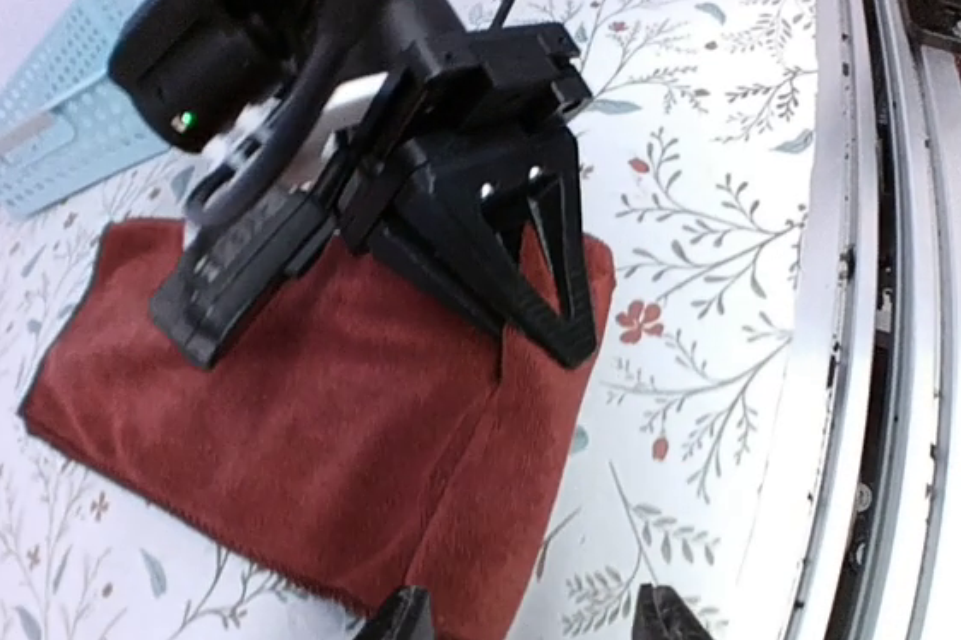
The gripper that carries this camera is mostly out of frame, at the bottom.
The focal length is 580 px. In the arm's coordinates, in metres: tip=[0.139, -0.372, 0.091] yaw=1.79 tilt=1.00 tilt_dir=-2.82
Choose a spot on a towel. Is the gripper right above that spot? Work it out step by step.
Towel: at (371, 449)
Going straight down, the gripper lands at: (579, 621)
Error right in the picture ~ -0.074 m
Error up in the picture ~ 0.060 m
Picture right, in the arm's axes = (cos(yaw), sin(yaw)) = (cos(1.79), sin(1.79)) = (-0.217, 0.976)
Picture up, in the arm's axes = (-sin(yaw), cos(yaw)) = (-0.976, -0.217)
Move = error right * picture right + error up * picture up = -0.074 * (-0.217, 0.976) + 0.060 * (-0.976, -0.217) = (-0.043, -0.085) m
Goal = tip + move = (0.139, -0.372) + (-0.043, -0.085) = (0.096, -0.457) m
Distance to move = sqrt((-0.043)**2 + (-0.085)**2) = 0.095 m
Lined up (within 0.02 m)? 0.095 >= 0.02, so no
